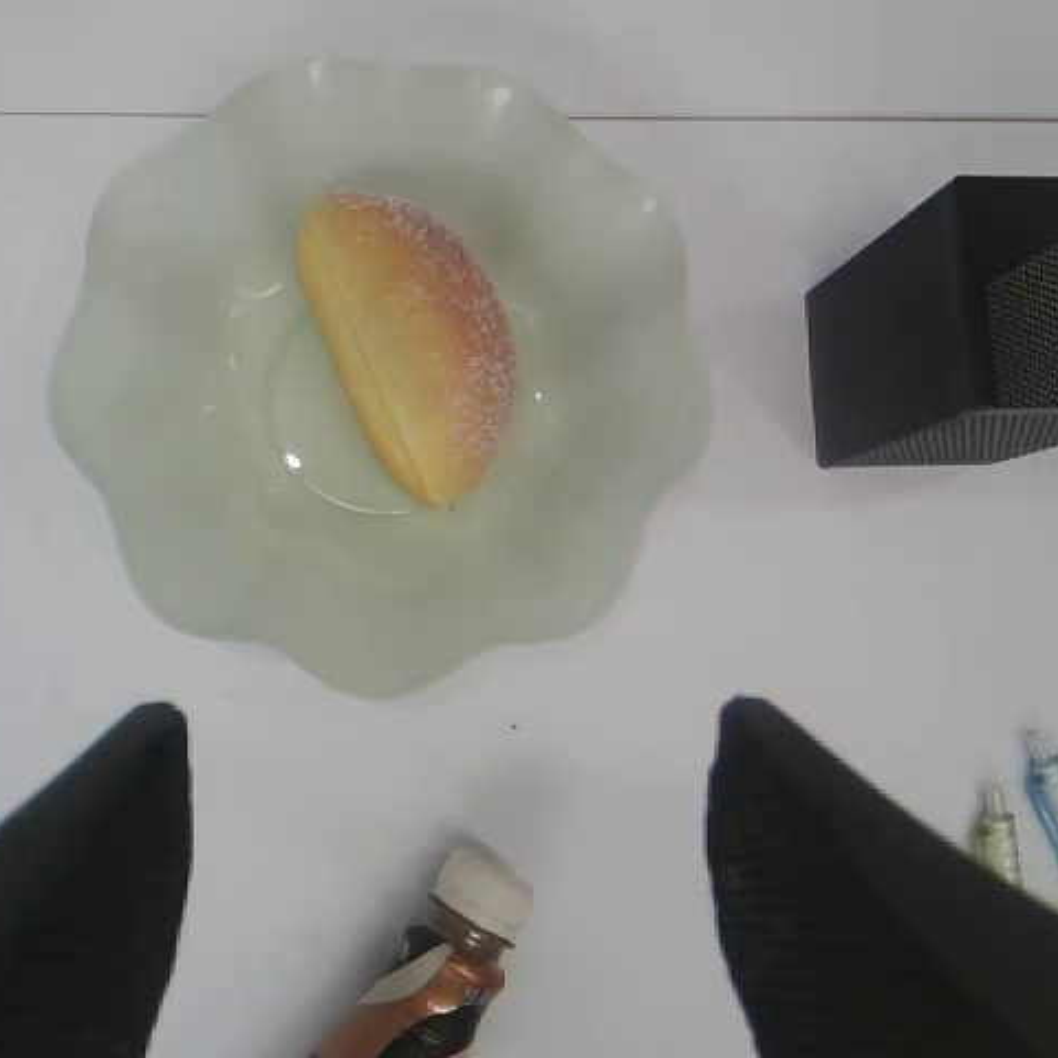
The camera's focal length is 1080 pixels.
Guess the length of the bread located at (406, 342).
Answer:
About 11.0 cm, I think.
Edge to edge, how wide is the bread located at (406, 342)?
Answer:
My estimate is 6.0 cm.
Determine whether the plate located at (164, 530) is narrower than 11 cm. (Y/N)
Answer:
N
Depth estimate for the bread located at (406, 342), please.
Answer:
Looks like 35.8 cm.
